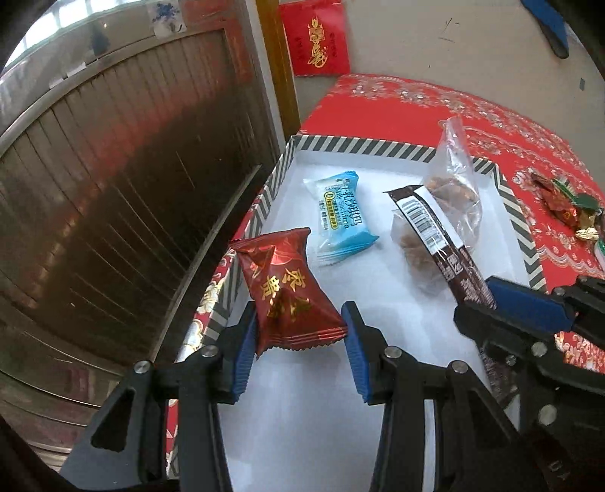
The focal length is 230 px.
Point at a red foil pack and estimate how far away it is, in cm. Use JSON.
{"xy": [297, 316], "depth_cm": 10.3}
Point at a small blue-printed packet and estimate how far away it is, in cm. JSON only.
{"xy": [345, 234], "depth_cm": 16.0}
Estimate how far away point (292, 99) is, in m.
0.610
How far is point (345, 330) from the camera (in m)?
0.102
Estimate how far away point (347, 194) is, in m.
0.175
